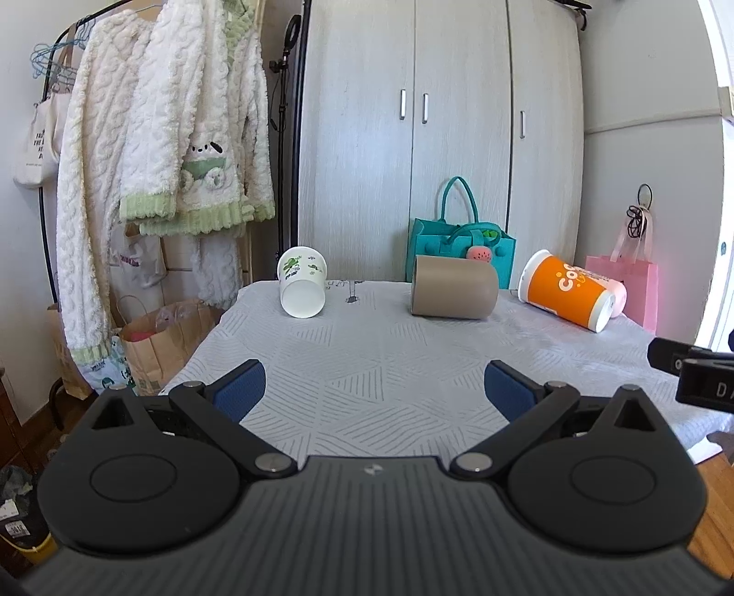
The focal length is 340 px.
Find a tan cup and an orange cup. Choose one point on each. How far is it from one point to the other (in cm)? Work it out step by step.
Tan cup: pixel (454, 288), depth ≈ 40.0 cm
Orange cup: pixel (554, 286), depth ≈ 43.2 cm
Difference across the image ≈ 15.8 cm
Depth difference = 43.2 - 40.0 = 3.2 cm
Distance = sqrt(difference across the image^2 + depth difference^2) = sqrt(15.8^2 + 3.2^2) = 16.1 cm
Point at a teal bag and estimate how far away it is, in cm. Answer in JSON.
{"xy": [436, 239], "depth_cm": 88.0}
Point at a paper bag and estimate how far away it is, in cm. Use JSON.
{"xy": [156, 359], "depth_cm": 80.3}
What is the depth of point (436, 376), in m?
0.294
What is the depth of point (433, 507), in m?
0.048
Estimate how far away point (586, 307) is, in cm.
39.1
